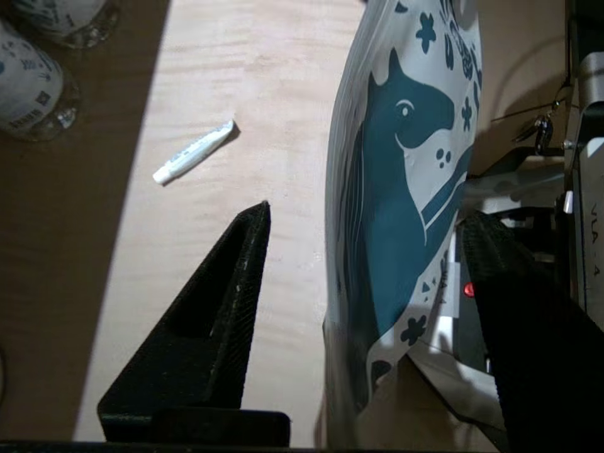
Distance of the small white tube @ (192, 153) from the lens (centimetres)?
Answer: roughly 30.8cm
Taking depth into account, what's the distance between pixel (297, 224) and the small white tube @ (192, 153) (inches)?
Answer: roughly 3.7in
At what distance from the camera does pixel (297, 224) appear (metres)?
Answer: roughly 0.287m
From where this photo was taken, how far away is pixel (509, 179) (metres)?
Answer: roughly 0.751m
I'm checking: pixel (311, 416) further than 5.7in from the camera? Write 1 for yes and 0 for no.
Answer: 1
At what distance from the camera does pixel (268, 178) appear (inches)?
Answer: roughly 11.9in
